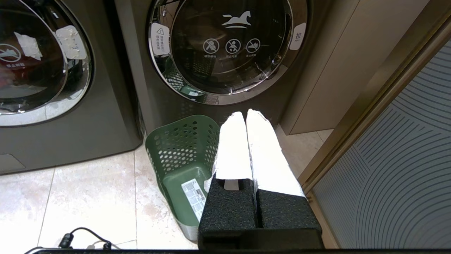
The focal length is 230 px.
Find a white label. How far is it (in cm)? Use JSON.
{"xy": [68, 34], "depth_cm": 61.8}
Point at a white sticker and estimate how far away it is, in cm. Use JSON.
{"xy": [159, 30], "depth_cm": 64.6}
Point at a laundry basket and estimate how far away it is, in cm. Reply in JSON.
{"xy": [182, 143], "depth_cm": 93.4}
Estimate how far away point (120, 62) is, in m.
0.765
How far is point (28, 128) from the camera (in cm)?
79.7
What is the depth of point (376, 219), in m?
0.655
